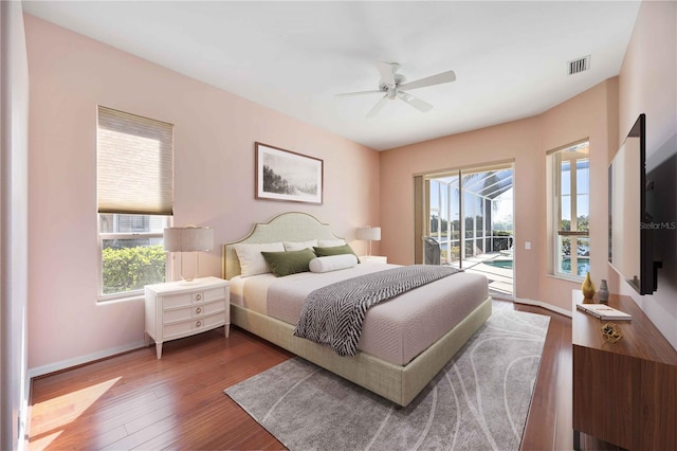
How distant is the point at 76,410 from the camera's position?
1880 mm

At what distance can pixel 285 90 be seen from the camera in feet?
11.4

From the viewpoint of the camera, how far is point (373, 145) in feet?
19.2

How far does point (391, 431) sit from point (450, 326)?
1067mm

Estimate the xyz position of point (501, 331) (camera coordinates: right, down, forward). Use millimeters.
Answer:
(1848, 1202, 3189)

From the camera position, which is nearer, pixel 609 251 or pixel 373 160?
pixel 609 251

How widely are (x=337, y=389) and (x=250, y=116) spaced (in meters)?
3.39

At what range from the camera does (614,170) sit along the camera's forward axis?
7.40ft

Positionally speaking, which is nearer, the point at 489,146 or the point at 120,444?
the point at 120,444

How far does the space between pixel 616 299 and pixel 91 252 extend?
15.0ft

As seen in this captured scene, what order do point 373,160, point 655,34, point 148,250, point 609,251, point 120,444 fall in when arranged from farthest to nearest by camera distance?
point 373,160 > point 148,250 > point 609,251 > point 655,34 > point 120,444

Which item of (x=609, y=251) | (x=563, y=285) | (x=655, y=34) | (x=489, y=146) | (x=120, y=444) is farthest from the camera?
(x=489, y=146)

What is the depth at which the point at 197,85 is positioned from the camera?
327 cm

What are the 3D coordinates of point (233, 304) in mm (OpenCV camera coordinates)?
(-1239, 927, 3318)

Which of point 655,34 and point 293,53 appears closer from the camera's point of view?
point 655,34

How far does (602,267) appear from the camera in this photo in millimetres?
3334

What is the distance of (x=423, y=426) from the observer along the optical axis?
172 centimetres

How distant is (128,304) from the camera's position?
2.74 meters

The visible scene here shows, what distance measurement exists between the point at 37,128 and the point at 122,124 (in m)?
0.61

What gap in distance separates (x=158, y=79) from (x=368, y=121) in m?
2.80

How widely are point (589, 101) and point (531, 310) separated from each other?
2803mm

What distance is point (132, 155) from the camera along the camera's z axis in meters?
2.83

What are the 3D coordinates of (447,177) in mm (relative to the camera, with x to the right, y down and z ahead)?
(2129, -936, 5484)
